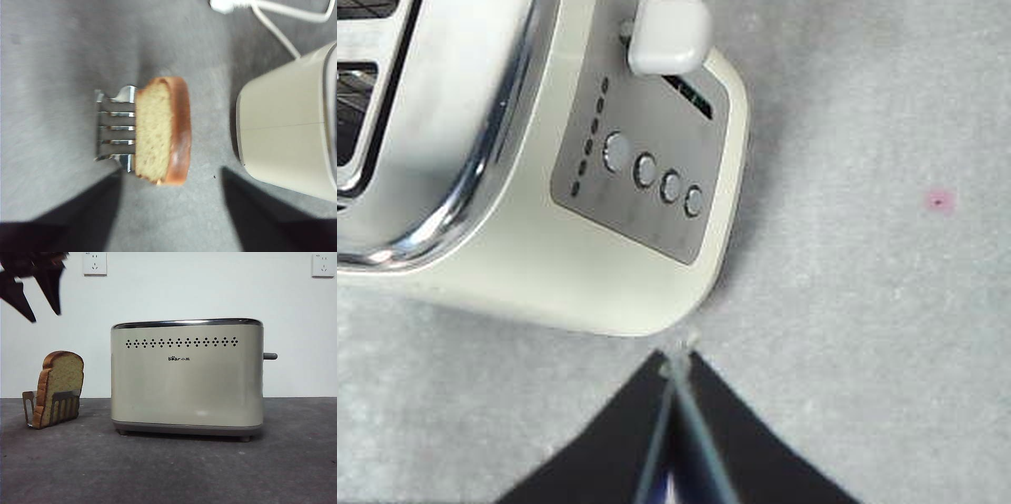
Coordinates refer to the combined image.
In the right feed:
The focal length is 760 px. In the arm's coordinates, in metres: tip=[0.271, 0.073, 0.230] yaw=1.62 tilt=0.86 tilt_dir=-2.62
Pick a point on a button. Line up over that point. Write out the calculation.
Button: at (618, 151)
Where the gripper would land: (926, 451)
Offset right in the picture ≈ -0.073 m
Offset up in the picture ≈ 0.096 m
Picture right, in the arm's axes = (cos(yaw), sin(yaw)) = (cos(1.62), sin(1.62)) = (-0.049, 0.999)
Picture up, in the arm's axes = (-sin(yaw), cos(yaw)) = (-0.999, -0.049)
Move = offset right × picture right + offset up × picture up = -0.073 × (-0.049, 0.999) + 0.096 × (-0.999, -0.049) = (-0.092, -0.078) m
Goal = tip + move = (0.271, 0.073) + (-0.092, -0.078) = (0.179, -0.005) m
Distance to move = √((-0.092)² + (-0.078)²) = 0.121 m
Lined up before moving (within 0.02 m)? 0.121 ≥ 0.02, so no
